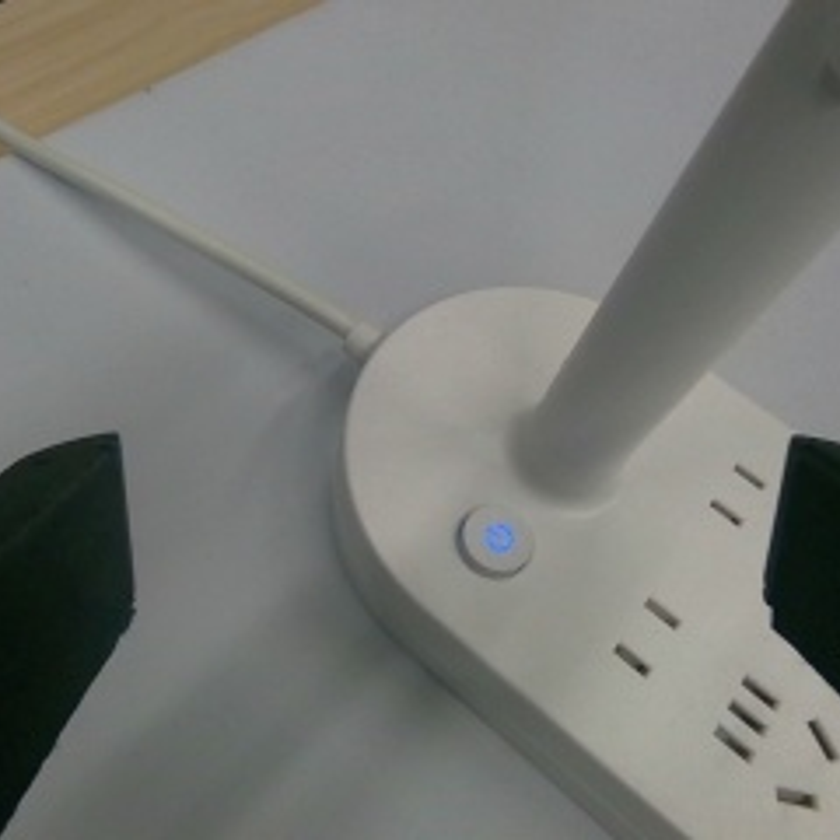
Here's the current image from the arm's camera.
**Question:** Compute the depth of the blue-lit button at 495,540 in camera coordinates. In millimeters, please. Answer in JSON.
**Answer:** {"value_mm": 159}

